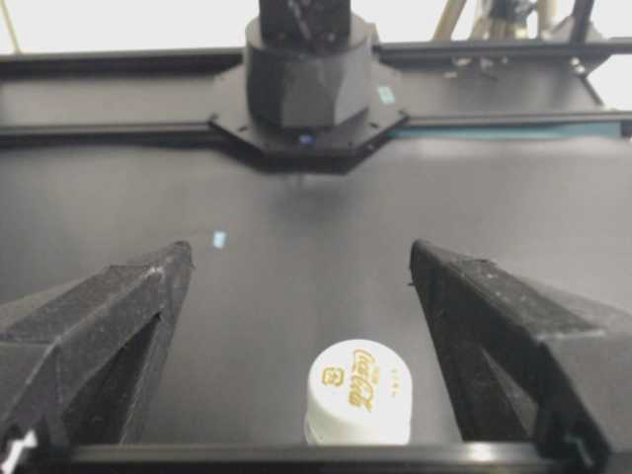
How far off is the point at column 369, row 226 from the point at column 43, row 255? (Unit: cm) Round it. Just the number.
20
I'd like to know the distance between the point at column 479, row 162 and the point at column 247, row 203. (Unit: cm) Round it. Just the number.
17
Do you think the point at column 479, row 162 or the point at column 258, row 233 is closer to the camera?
point at column 258, row 233
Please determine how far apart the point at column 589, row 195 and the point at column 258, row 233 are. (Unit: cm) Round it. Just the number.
22
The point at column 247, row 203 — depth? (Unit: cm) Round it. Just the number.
42
